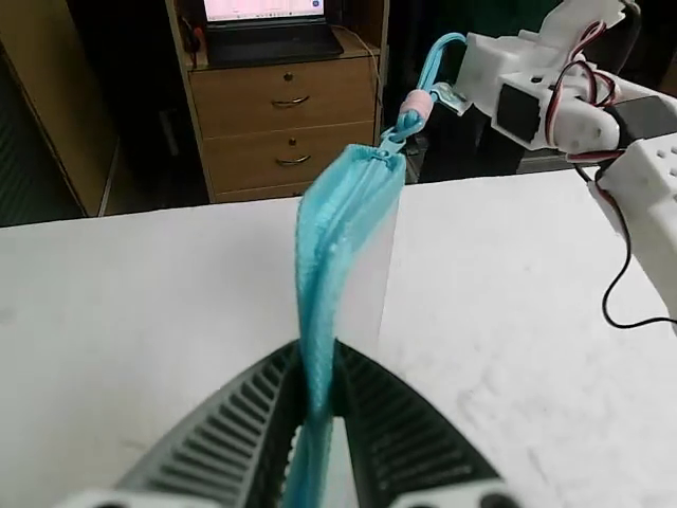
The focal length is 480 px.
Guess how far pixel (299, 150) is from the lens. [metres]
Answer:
1.431 m
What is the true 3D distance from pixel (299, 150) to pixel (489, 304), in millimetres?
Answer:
1050 mm
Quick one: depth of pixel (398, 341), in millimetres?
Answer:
454 mm
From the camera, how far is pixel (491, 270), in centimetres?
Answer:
51.9 cm
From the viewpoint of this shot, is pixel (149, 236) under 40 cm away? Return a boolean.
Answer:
False
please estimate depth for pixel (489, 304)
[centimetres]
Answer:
48.4 cm
